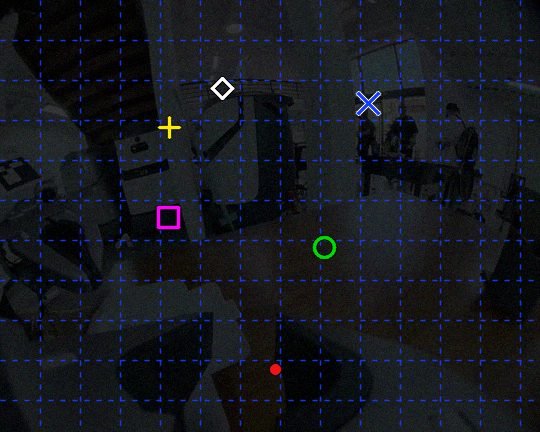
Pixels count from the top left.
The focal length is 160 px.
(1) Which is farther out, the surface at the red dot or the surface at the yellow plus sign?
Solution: The surface at the yellow plus sign is the farther one.
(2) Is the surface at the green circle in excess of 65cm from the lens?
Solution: No
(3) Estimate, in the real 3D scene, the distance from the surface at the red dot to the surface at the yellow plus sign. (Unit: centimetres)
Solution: Roughly 99.9cm.
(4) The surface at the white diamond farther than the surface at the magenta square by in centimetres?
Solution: It's 374.4cm farther away.
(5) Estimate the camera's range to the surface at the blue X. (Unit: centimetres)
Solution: The depth is 521.2cm.
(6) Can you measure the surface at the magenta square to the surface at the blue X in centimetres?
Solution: Somewhere around 737.1cm.
